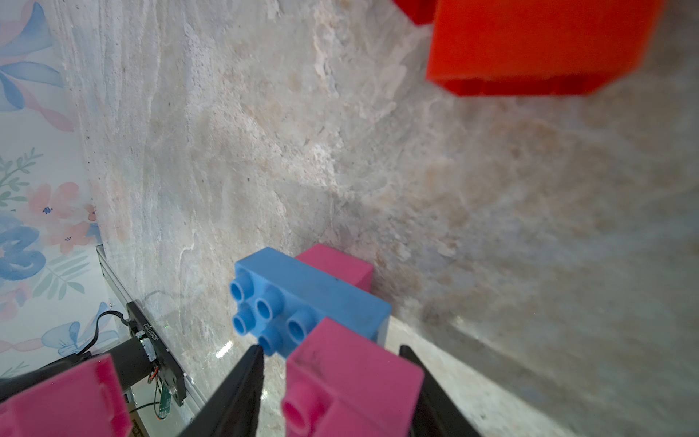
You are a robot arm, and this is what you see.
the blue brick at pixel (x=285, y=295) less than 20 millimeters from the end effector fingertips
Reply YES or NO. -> NO
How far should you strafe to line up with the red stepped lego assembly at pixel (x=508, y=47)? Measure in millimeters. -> 31 millimeters to the right
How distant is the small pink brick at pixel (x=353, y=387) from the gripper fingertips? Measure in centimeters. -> roughly 3.8 centimeters
